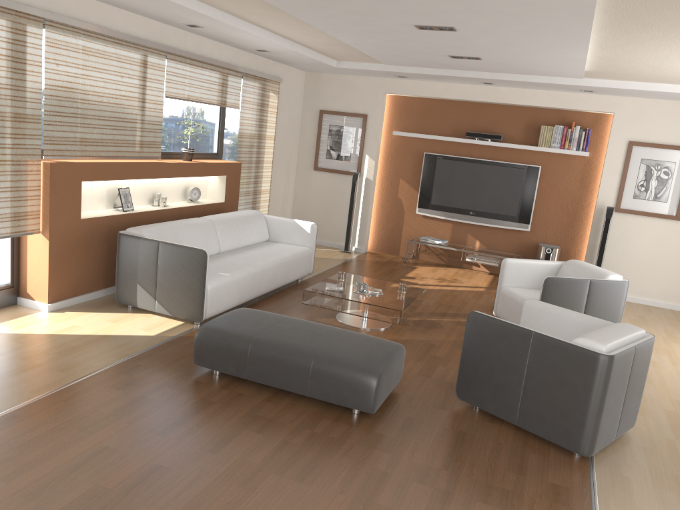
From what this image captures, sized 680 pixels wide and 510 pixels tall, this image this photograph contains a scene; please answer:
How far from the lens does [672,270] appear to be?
24.1 feet

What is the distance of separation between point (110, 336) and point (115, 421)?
1.33m

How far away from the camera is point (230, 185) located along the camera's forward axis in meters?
7.09

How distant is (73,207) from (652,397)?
4.79 metres

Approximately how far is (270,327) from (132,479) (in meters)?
1.45

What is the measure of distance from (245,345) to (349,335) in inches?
27.7

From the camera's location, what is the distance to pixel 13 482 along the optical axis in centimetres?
262

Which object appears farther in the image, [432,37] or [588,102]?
[588,102]

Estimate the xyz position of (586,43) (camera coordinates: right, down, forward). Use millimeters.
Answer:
(1784, -1537, 4287)

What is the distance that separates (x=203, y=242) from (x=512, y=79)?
160 inches

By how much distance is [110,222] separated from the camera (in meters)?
5.30

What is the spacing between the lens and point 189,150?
6.37 metres

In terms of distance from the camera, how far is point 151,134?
5729 millimetres

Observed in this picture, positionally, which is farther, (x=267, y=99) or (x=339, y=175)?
(x=339, y=175)

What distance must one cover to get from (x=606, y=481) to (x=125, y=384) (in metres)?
2.84

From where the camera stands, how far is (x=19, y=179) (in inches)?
174

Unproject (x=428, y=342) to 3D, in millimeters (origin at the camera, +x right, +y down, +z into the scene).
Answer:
(767, 756, 5115)

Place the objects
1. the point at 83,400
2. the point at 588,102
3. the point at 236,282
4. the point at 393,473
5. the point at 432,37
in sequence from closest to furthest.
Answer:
the point at 393,473 → the point at 83,400 → the point at 432,37 → the point at 236,282 → the point at 588,102

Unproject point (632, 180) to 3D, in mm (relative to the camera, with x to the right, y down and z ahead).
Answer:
(3629, -928, 7350)

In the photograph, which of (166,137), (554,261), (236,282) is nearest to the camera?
(236,282)

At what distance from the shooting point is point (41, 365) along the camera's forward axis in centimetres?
382

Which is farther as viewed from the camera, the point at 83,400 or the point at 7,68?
the point at 7,68

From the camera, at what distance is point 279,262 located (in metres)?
5.93
